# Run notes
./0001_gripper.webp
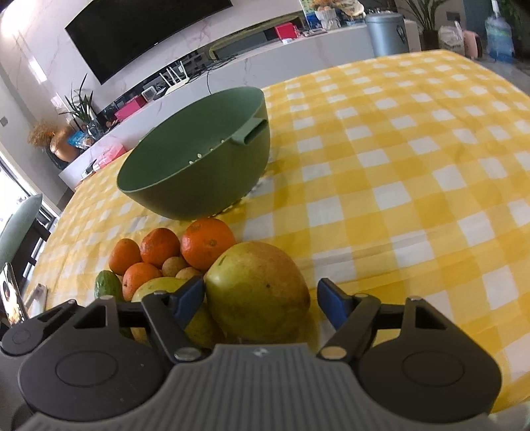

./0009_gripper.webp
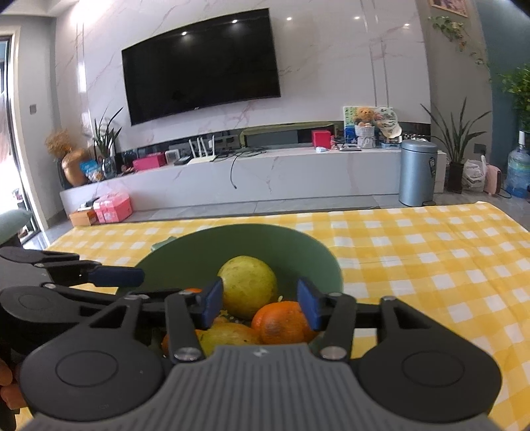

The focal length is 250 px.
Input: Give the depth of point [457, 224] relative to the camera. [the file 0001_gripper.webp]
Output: 15.2 centimeters
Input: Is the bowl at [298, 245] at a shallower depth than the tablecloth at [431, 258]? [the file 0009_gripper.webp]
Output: Yes
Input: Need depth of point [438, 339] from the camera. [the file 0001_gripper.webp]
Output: 5.1 centimeters
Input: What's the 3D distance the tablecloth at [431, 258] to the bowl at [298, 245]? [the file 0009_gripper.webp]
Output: 21.5 centimeters
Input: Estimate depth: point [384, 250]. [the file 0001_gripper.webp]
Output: 16.9 centimeters
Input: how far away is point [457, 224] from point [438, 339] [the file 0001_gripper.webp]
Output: 15.0 centimeters
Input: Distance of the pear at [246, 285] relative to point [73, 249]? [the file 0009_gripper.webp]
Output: 48.8 centimeters
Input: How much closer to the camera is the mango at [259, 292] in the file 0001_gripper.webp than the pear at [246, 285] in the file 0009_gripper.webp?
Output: 10.2 centimeters
